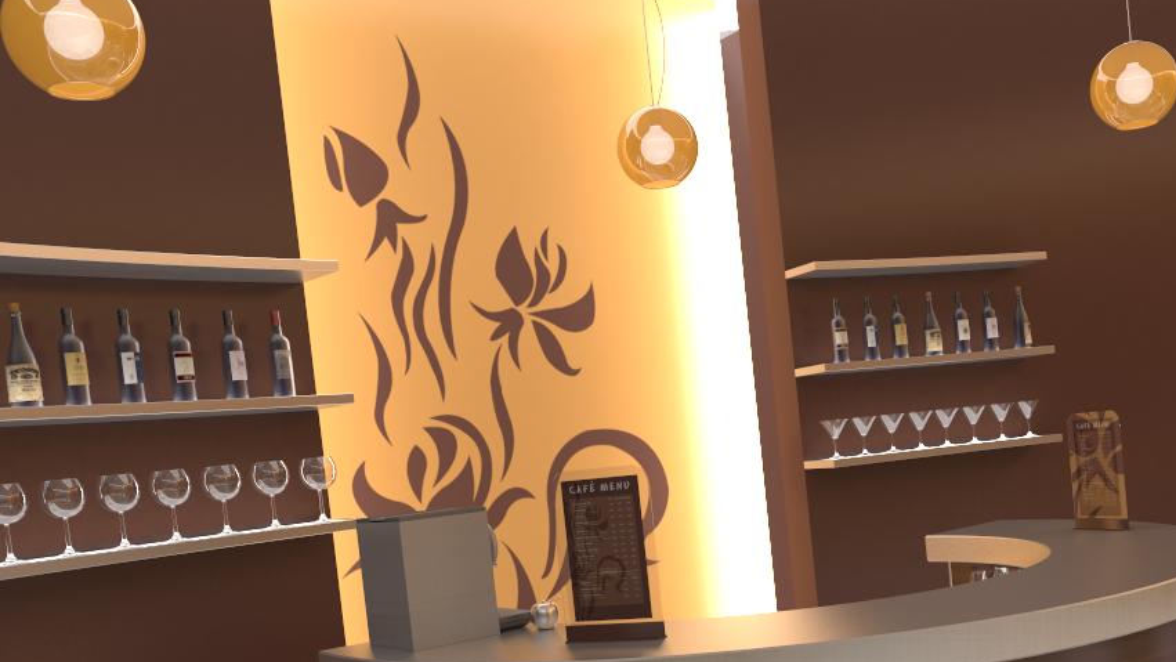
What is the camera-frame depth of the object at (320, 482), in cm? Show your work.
Edges: (318, 456), (318, 521)
Physical size across the line of sight ≈ 22.0 cm
Size in pixels = 521 − 456 = 65 px
Focal length ≈ 1230 px
Depth = focal length × physical size / size in pixels = 1230 × 22.0 / 65 = 416.3 cm
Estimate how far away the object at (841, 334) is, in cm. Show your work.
Edges: (837, 298), (842, 362)
Physical size across the line of sight ≈ 29.1 cm
Size in pixels = √((842 − 837)² + (362 − 298)²) = 64 px
Depth = focal length × physical size / size in pixels = 1230 × 29.1 / 64 = 559.3 cm
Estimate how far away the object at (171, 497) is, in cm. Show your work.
Edges: (161, 470), (177, 541)
Physical size across the line of sight ≈ 22.5 cm
Size in pixels = √((177 − 161)² + (541 − 470)²) = 73 px
Depth = focal length × physical size / size in pixels = 1230 × 22.5 / 73 = 379.1 cm
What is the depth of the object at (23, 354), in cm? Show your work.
Edges: (16, 303), (26, 406)
Physical size across the line of sight ≈ 29.4 cm
Size in pixels = √((26 − 16)² + (406 − 303)²) = 103 px
Depth = focal length × physical size / size in pixels = 1230 × 29.4 / 103 = 351.1 cm
